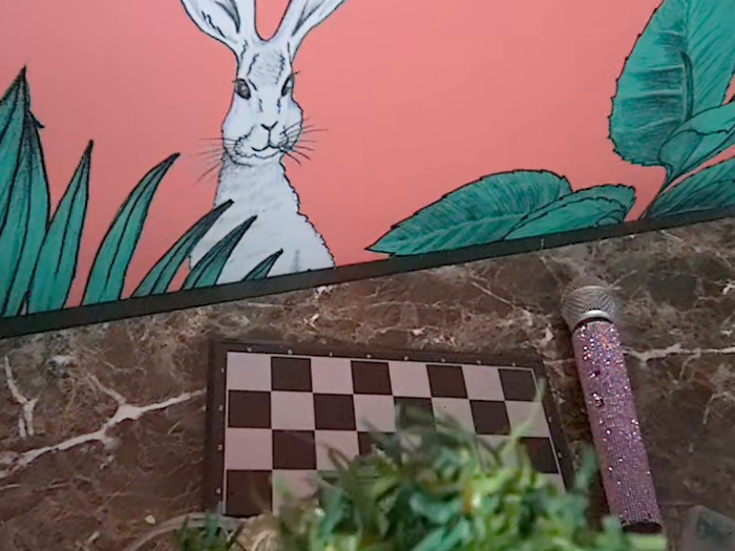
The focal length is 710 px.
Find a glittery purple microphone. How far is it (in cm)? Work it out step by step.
Location: (592, 301)
Edges: (585, 286), (642, 531)
Size in pixels = √((642 - 585)² + (531 - 286)²) = 252 px
Physical size ≈ 22.2 cm
Distance from the camera = focal length · physical size / size in pixels = 710 · 22.2 / 252 = 62.5 cm
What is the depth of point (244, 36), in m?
0.490
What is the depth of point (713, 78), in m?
0.723
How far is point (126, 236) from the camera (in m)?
0.571
